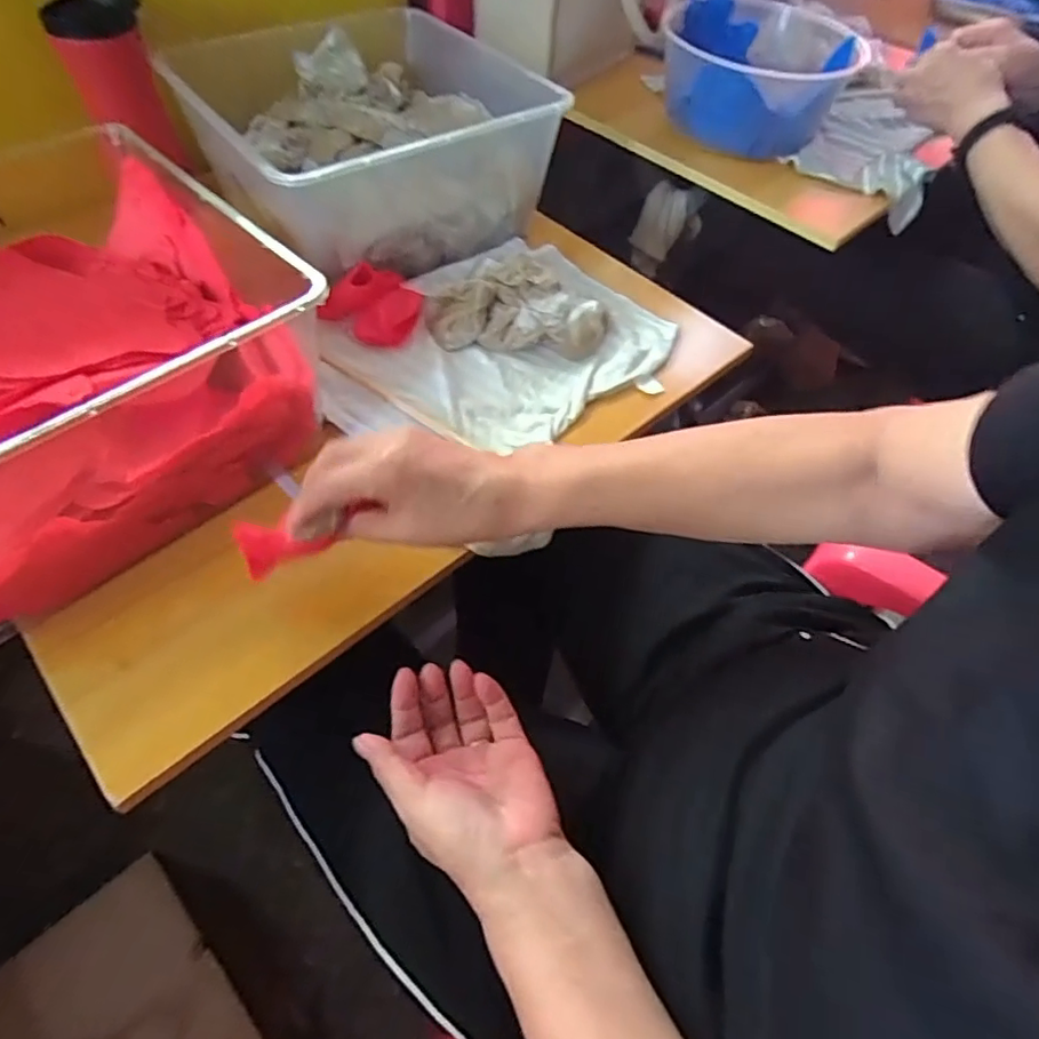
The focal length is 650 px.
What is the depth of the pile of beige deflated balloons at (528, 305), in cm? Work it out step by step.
Edges: (426, 301), (608, 313)
Physical span ≈ 16.6 cm
Span in the image = √((608 − 426)² + (313 − 301)²) = 182 px
Depth = focal length × physical span ÷ span in the image = 650 × 16.6 ÷ 182 = 59.3 cm
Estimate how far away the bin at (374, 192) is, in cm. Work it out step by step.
Edges: (205, 161), (571, 94)
Physical span ≈ 37.9 cm
Span in the image = √((571 − 205)² + (161 − 94)²) = 372 px
Depth = focal length × physical span ÷ span in the image = 650 × 37.9 ÷ 372 = 66.2 cm
